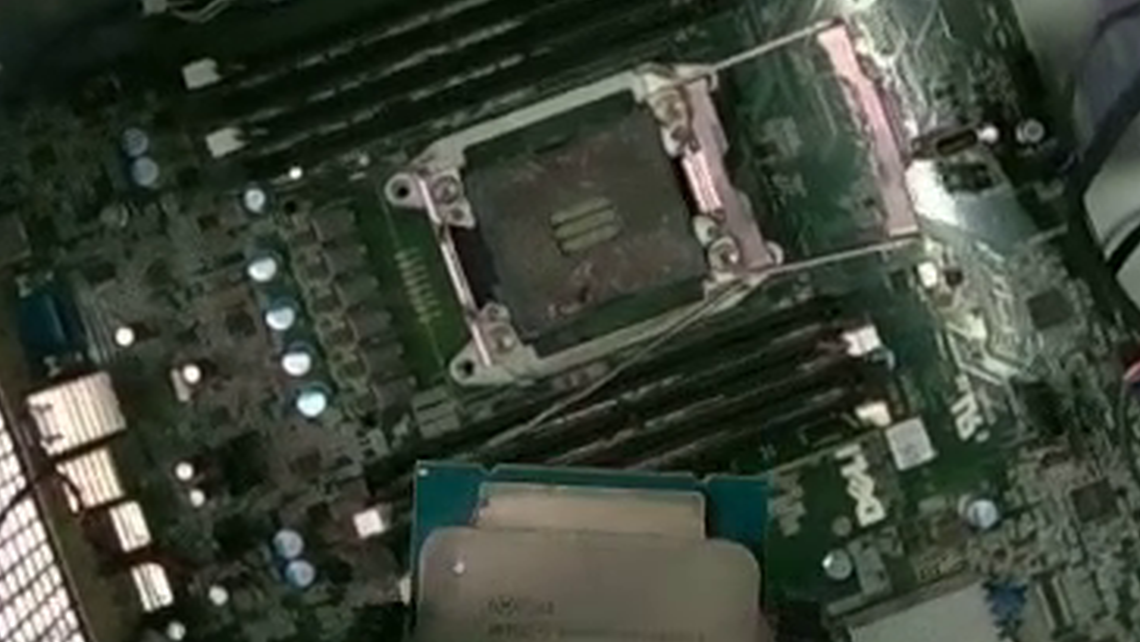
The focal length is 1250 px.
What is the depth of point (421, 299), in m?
0.366
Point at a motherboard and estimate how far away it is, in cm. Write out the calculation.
Location: (659, 173)
Opposite edges: (92, 545), (1066, 269)
Apparent span = sqrt((1066 - 92)^2 + (545 - 269)^2) = 1012 px
Physical span ≈ 29.4 cm
Distance from the camera = focal length * physical span / apparent span = 1250 * 29.4 / 1012 = 36.3 cm
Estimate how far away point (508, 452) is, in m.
0.363
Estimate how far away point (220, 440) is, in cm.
36.3
